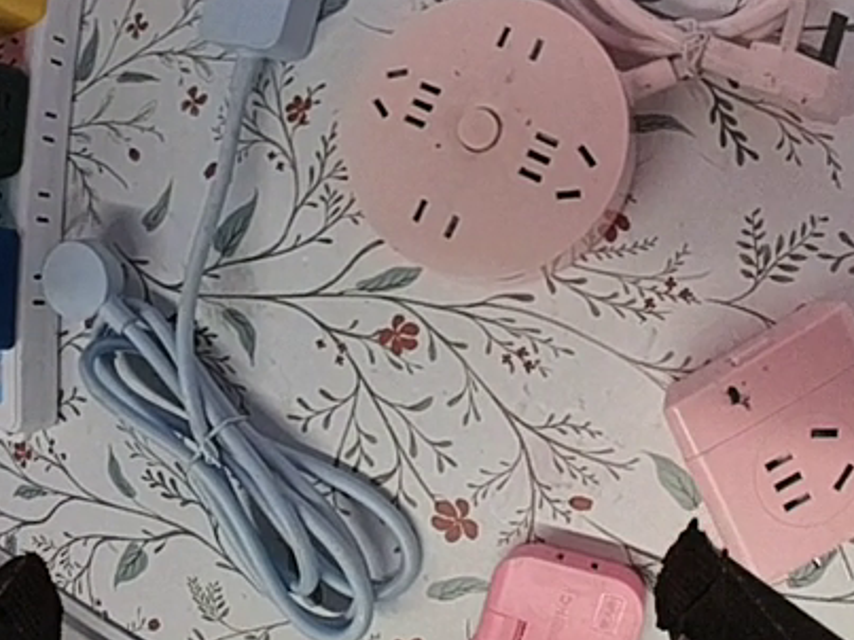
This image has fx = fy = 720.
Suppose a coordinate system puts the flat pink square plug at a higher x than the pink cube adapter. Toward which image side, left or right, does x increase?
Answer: left
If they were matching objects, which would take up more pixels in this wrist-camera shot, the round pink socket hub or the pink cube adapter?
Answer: the pink cube adapter
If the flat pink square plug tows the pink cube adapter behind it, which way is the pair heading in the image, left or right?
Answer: left
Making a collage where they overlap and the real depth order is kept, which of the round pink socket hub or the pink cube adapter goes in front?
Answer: the pink cube adapter
